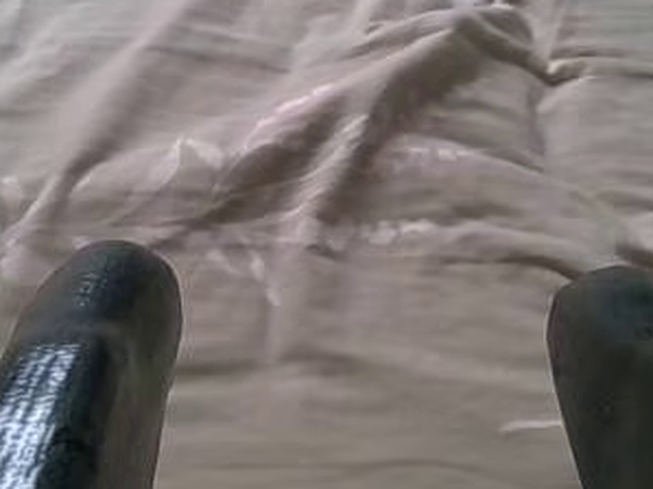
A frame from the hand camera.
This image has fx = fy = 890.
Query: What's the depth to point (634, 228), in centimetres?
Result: 39.7 centimetres, roughly.
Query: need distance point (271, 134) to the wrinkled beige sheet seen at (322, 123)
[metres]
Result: 0.025 metres or so.
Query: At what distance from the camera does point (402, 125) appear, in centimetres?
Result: About 42.1 centimetres.
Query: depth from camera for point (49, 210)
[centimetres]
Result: The depth is 37.5 centimetres.
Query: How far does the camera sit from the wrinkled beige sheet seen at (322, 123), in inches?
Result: It's about 16.2 inches away.
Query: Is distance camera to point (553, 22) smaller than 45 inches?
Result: yes
